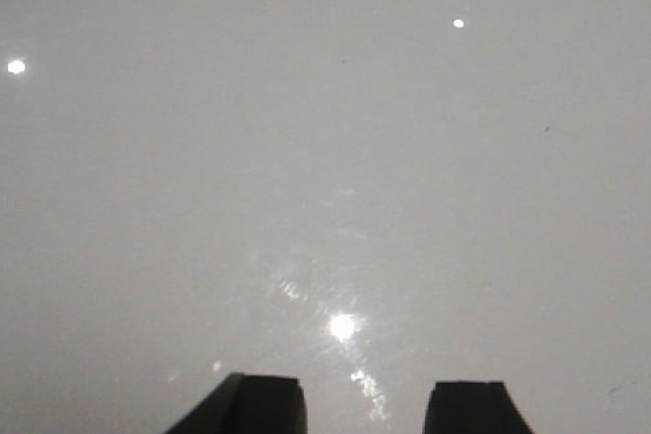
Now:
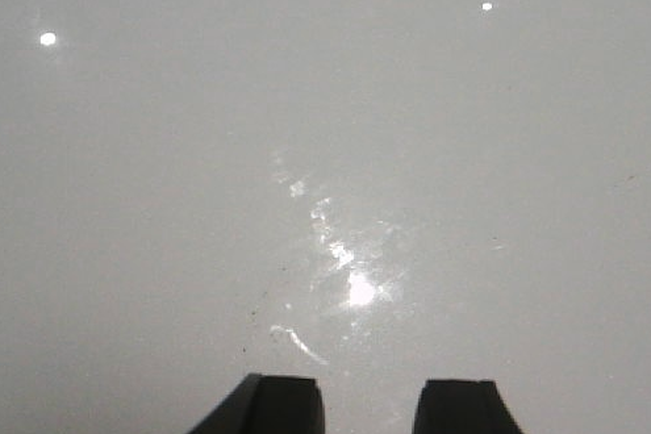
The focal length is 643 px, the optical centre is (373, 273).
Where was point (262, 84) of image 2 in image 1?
[242, 275]
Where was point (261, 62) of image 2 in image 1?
[240, 248]
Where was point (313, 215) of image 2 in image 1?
hidden
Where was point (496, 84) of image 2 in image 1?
[474, 277]
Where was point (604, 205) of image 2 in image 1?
[583, 422]
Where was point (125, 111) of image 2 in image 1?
[103, 307]
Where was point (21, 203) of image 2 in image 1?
out of view
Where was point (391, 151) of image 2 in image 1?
[372, 356]
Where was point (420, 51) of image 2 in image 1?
[398, 237]
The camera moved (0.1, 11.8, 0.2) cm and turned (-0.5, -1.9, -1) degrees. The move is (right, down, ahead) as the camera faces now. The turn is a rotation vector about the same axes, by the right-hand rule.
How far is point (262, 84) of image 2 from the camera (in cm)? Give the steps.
In image 1: (242, 275)
Lens distortion: small
Without the rotation = (242, 275) rotated by (0.5, 1.9, 1) degrees = (264, 267)
Shift in y = 267 - 84 = 183 px
Pixels from centre = 267 - 273 = -6 px
Depth = (focal length * move down - pixels from centre * move ahead) / shift = (643 * 11.8 - (-6) * 0.2) / 183 = (7587.4 - (-1.2)) / 183 = 7588.6 / 183 = 41.5 cm
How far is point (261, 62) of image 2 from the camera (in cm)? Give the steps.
In image 1: (240, 248)
Lens distortion: small
Without the rotation = (240, 248) rotated by (0.5, 1.9, 1) degrees = (263, 240)
Shift in y = 240 - 62 = 178 px
Pixels from centre = 240 - 273 = -33 px
Depth = (focal length * move down - pixels from centre * move ahead) / shift = (643 * 11.8 - (-33) * 0.2) / 178 = (7587.4 - (-6.6)) / 178 = 7594 / 178 = 42.7 cm
